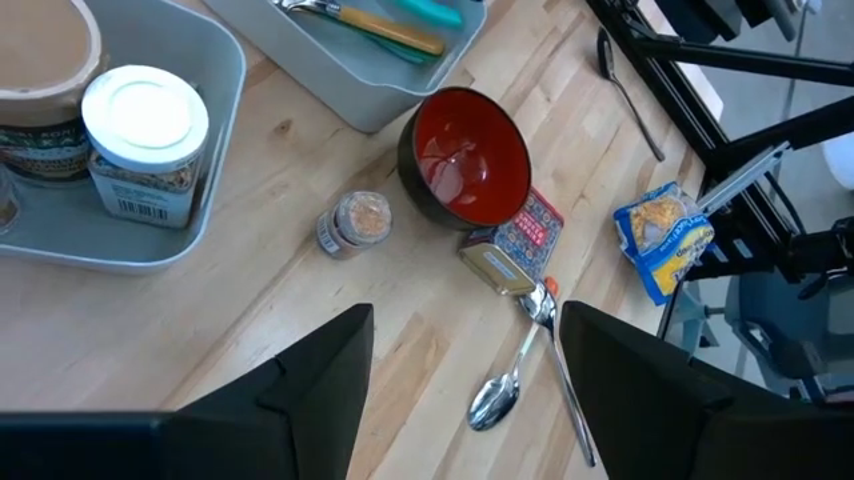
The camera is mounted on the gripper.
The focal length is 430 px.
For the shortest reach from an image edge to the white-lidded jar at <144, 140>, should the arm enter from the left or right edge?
Left.
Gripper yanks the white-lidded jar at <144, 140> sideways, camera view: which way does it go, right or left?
Right.
